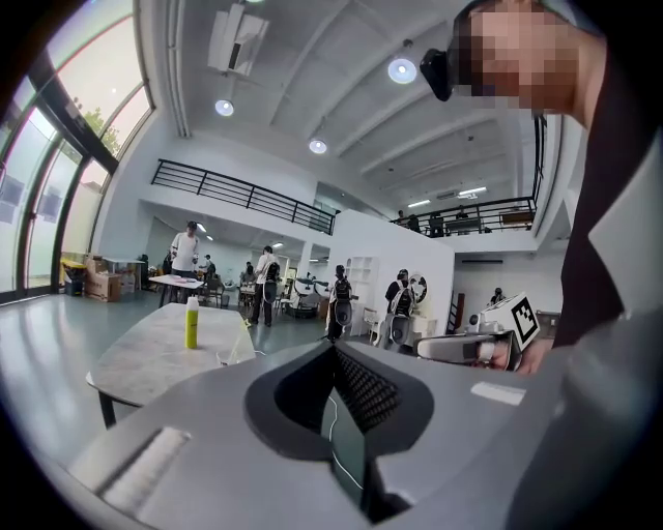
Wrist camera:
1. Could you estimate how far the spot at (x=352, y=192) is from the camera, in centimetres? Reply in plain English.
The camera is separated from the spot at (x=352, y=192) by 643.2 cm.
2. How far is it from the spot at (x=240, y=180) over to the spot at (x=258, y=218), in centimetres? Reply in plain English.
The spot at (x=258, y=218) lies at a distance from the spot at (x=240, y=180) of about 135.1 cm.
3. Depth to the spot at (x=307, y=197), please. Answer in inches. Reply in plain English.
The spot at (x=307, y=197) sits 211.8 in from the camera.
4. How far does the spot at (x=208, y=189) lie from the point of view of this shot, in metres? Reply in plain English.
Along the camera's viewing axis, the spot at (x=208, y=189) is 3.580 m out.
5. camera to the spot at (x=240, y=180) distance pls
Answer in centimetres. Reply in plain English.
The spot at (x=240, y=180) sits 402.9 cm from the camera.
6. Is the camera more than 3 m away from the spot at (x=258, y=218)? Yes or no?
Yes.
